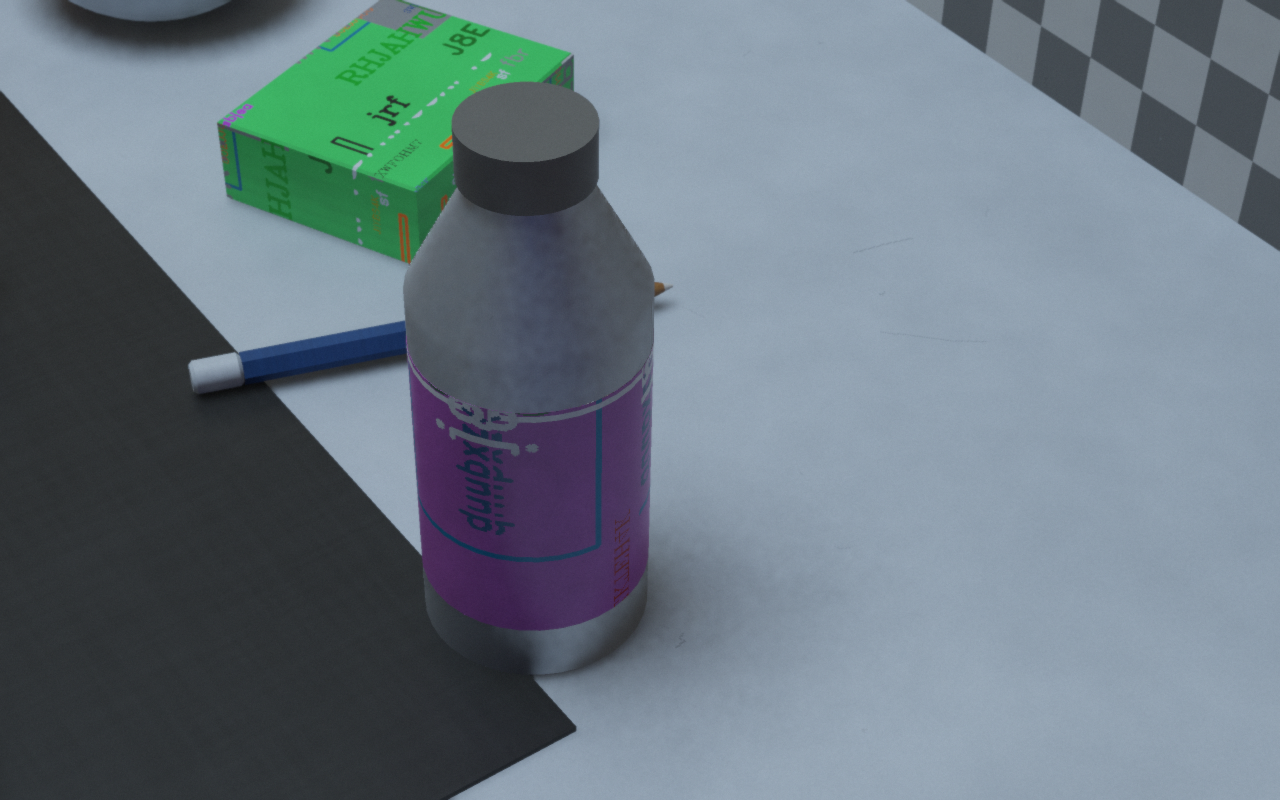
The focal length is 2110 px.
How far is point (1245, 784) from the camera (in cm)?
47.5
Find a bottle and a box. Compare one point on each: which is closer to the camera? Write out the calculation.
Bottle: pixel (531, 391), depth: about 43.9 cm
Box: pixel (373, 123), depth: about 62.5 cm
Depths: 43.9 < 62.5
Closer: bottle
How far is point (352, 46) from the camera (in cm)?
65.8
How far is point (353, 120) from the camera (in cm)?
62.6
